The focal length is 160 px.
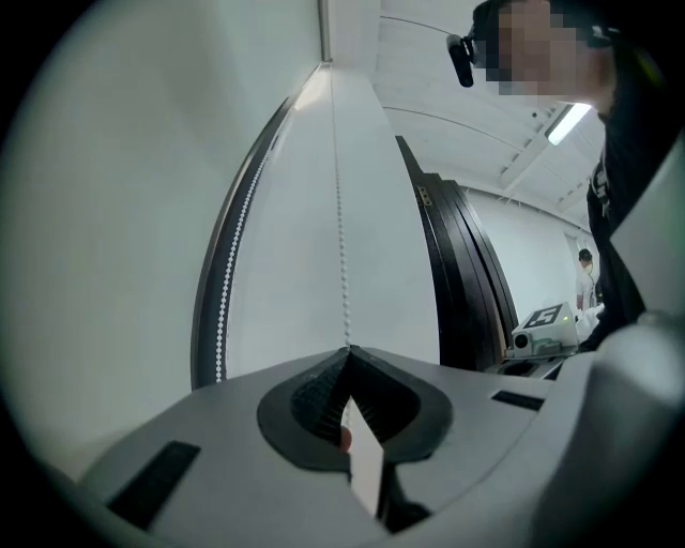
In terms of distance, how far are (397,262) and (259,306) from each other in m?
0.166

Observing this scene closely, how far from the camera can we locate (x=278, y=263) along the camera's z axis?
0.181 m

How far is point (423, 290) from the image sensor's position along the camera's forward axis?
175mm

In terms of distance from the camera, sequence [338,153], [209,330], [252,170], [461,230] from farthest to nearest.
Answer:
[461,230]
[338,153]
[252,170]
[209,330]

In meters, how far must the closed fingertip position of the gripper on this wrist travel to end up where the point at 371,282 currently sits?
0.084

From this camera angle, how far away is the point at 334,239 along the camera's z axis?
7.45 inches

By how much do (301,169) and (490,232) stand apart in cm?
214.7

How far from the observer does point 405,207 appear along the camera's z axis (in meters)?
0.207

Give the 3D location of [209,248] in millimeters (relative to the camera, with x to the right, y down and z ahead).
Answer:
(-158, -29, 156)

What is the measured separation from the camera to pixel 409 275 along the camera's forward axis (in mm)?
180

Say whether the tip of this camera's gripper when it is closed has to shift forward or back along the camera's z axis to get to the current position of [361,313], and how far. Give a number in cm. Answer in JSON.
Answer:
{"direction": "forward", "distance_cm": 5.7}

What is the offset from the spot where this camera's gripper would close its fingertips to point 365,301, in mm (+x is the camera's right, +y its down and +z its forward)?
(15, -24, 61)

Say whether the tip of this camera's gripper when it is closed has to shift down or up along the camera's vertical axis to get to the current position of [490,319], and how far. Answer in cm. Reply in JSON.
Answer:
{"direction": "down", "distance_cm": 6.6}

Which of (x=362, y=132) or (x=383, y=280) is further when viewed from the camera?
(x=362, y=132)

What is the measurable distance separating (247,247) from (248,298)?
66mm

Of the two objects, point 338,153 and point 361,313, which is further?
point 338,153

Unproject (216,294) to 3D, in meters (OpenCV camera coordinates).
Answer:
(-0.143, 0.024, 0.153)

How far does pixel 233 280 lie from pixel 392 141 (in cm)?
35.6

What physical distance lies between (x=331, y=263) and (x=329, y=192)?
109 mm

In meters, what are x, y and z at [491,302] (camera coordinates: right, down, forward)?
(0.396, 0.077, 0.340)

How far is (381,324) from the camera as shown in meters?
0.165

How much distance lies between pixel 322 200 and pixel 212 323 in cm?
20.4

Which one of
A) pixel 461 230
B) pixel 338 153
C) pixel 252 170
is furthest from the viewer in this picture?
pixel 461 230

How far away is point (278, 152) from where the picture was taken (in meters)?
0.248

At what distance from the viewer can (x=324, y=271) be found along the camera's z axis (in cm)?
17.7

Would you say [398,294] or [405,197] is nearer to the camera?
[398,294]

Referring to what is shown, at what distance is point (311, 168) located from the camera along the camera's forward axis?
0.228 m
